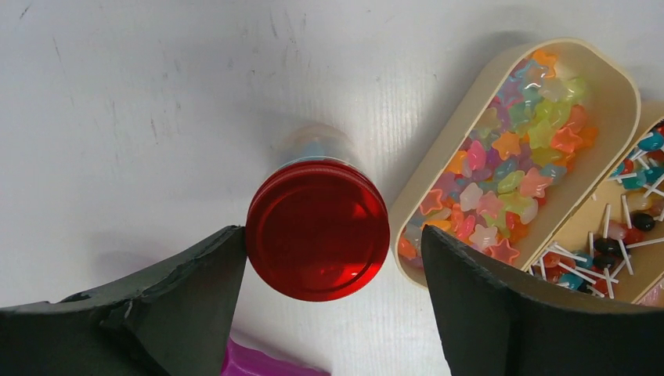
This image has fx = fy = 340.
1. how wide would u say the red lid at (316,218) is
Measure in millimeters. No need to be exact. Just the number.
59
